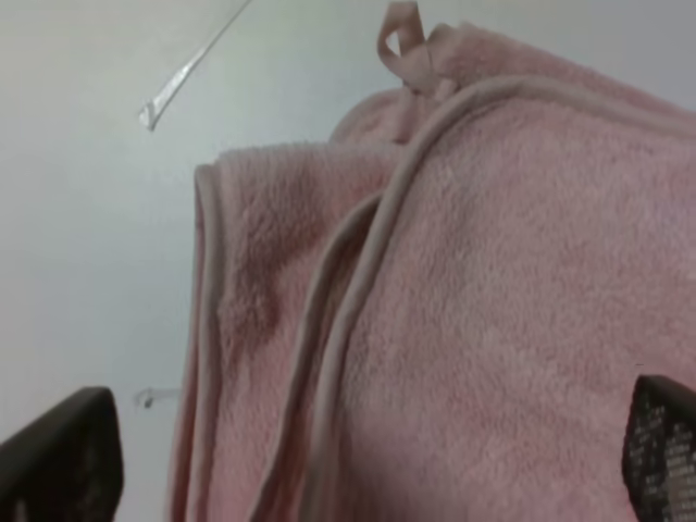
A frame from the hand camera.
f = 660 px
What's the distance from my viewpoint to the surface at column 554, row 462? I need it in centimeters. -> 17.9
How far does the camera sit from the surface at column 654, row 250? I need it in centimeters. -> 18.0
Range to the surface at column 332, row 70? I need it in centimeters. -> 24.1
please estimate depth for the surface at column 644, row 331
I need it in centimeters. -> 18.2
